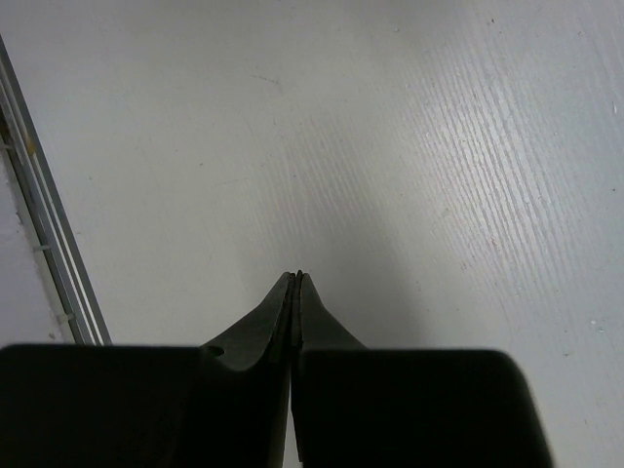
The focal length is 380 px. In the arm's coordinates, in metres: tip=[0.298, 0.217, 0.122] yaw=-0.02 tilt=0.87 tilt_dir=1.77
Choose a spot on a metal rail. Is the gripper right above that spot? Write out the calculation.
Metal rail: pixel (49, 253)
Where the gripper would land: (343, 258)
Gap right in the picture ~ -0.256 m
Gap up in the picture ~ -0.006 m
Picture right, in the arm's axes = (cos(yaw), sin(yaw)) = (cos(-0.02), sin(-0.02)) = (1.000, -0.020)
Picture up, in the arm's axes = (-sin(yaw), cos(yaw)) = (0.020, 1.000)
Move = gap right * picture right + gap up * picture up = -0.256 * (1.000, -0.020) + (-0.006) * (0.020, 1.000) = (-0.256, -0.001) m
Goal = tip + move = (0.298, 0.217) + (-0.256, -0.001) = (0.042, 0.216) m
Distance to move = sqrt((-0.256)**2 + (-0.001)**2) = 0.256 m
Lined up (within 0.02 m)? 0.256 >= 0.02, so no
